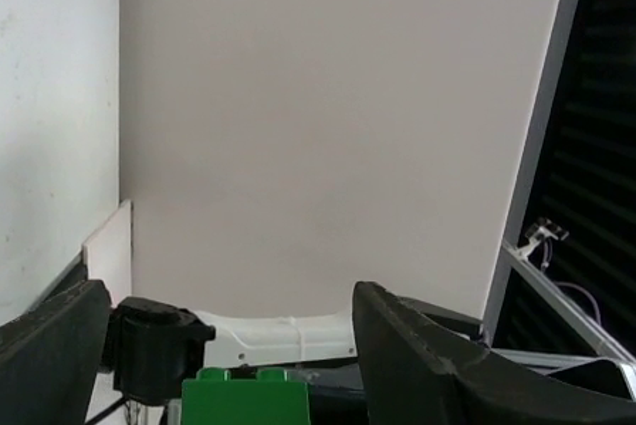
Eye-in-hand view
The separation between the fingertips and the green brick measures 1.3 in.
